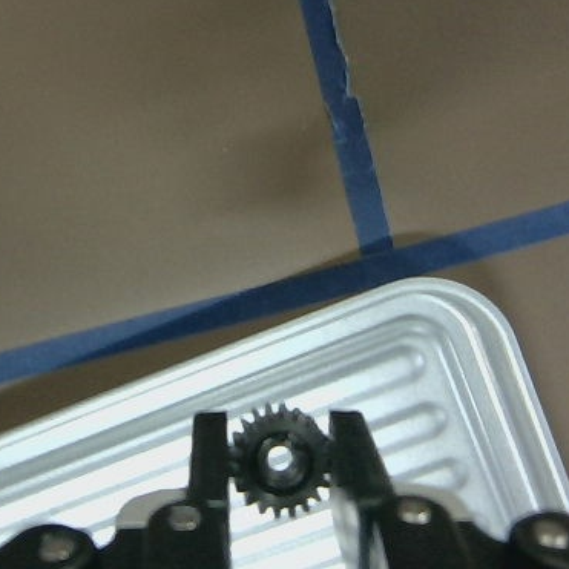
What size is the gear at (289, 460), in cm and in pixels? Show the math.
Actual size ~ 1.9 cm
Edges: (232, 460), (328, 460)
Size in pixels = 328 - 232 = 96 px
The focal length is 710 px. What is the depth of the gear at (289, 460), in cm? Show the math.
Depth = focal length * actual size / size in pixels = 710 * 1.9 / 96 = 14.1 cm
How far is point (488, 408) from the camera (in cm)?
21.9
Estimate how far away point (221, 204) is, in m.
0.213
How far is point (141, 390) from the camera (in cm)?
22.1
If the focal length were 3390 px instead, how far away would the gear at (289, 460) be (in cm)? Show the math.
Depth = focal length * actual size / size in pixels = 3390 * 1.9 / 96 = 67.1 cm
